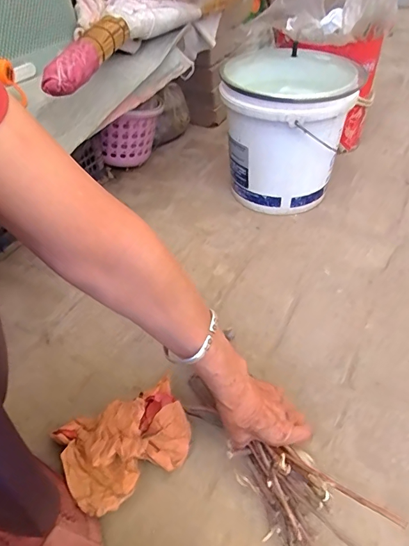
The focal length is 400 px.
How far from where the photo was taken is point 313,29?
0.852 metres

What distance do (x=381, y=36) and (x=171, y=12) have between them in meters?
0.458

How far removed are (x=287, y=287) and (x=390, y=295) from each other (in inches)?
7.02

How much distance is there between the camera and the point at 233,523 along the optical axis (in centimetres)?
45.8

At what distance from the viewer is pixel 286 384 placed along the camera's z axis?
586 millimetres

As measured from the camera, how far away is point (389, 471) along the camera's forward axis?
1.592 ft

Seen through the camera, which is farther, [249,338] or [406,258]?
[406,258]

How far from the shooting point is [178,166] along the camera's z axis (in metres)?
1.036

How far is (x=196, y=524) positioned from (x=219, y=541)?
3.2 cm

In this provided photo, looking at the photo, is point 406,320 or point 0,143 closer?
point 0,143

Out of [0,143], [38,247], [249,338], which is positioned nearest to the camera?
[0,143]

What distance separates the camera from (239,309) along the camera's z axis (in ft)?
2.223

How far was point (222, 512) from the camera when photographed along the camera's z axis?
469 millimetres

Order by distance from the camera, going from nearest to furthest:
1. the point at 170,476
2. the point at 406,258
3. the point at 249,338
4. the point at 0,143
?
the point at 0,143 → the point at 170,476 → the point at 249,338 → the point at 406,258

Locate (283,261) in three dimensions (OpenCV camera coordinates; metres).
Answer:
(0.154, -0.022, 0.775)

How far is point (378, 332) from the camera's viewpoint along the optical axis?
641 millimetres

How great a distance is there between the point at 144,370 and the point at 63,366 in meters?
0.136

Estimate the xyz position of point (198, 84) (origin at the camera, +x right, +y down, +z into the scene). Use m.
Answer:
(-0.016, -0.536, 1.144)

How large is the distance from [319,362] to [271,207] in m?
0.386

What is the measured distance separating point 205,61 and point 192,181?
36.7 cm

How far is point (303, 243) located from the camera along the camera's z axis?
817 millimetres

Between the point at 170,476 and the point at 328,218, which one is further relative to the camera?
the point at 328,218

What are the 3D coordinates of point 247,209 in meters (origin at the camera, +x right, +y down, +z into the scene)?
(0.097, -0.142, 0.898)
